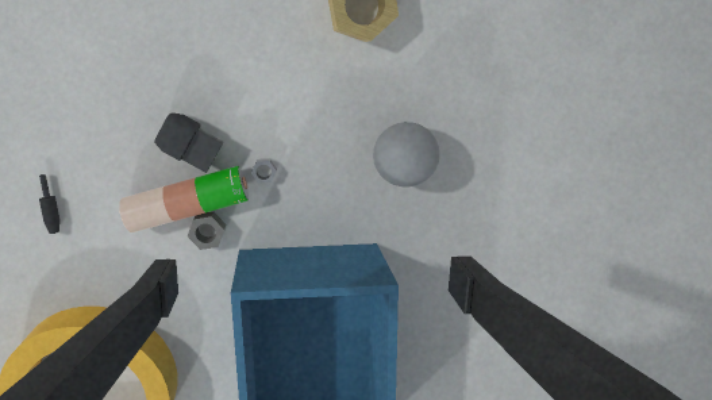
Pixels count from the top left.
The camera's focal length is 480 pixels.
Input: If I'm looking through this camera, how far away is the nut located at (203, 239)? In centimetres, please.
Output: approx. 28.6 cm
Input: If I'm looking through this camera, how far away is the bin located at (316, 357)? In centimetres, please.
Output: approx. 31.2 cm
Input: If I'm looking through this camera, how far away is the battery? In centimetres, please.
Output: approx. 26.4 cm
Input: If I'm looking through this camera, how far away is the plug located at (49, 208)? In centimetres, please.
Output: approx. 27.6 cm
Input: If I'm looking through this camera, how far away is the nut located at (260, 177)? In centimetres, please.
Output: approx. 27.8 cm
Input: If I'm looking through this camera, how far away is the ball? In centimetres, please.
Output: approx. 24.6 cm
